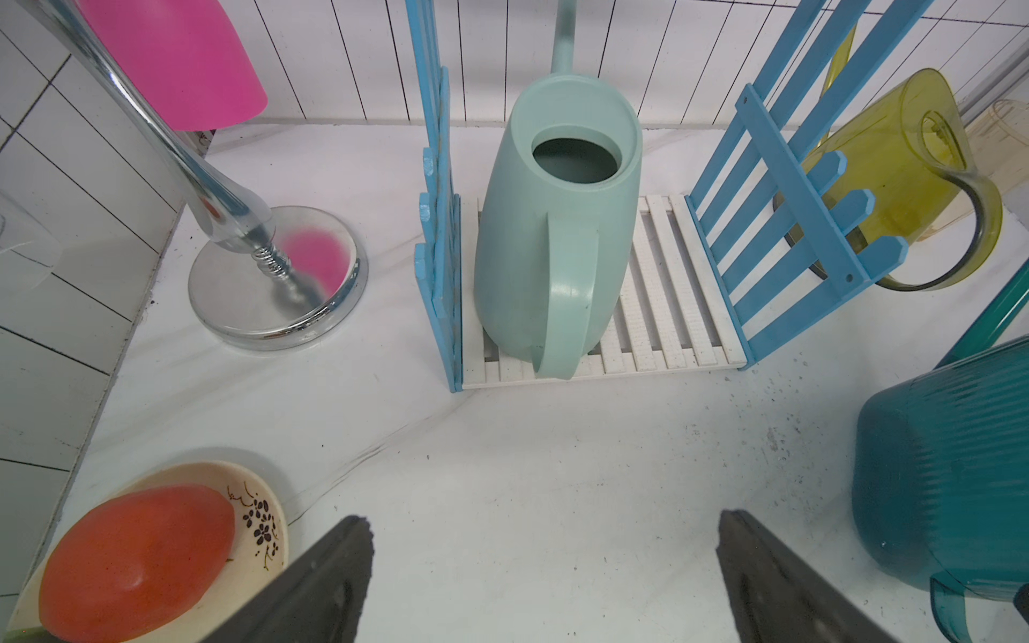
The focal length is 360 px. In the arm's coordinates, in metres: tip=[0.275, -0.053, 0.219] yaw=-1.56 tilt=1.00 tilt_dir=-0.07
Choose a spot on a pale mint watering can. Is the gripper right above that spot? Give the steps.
Pale mint watering can: pixel (563, 193)
Going straight down, the gripper lands at: (491, 537)
Offset right in the picture ≈ 0.023 m
Offset up in the picture ≈ 0.150 m
Picture right, in the arm's axes = (cos(yaw), sin(yaw)) = (cos(-1.56), sin(-1.56)) = (0.011, -1.000)
Picture up, in the arm's axes = (-sin(yaw), cos(yaw)) = (1.000, 0.011)
Move = offset right · picture right + offset up · picture up = 0.023 · (0.011, -1.000) + 0.150 · (1.000, 0.011) = (0.150, -0.021) m
Goal = tip + move = (0.275, -0.053) + (0.150, -0.021) = (0.425, -0.074) m
Distance to move = √(0.150² + (-0.021)²) = 0.151 m
Lined up (within 0.02 m)? 0.151 ≥ 0.02, so no
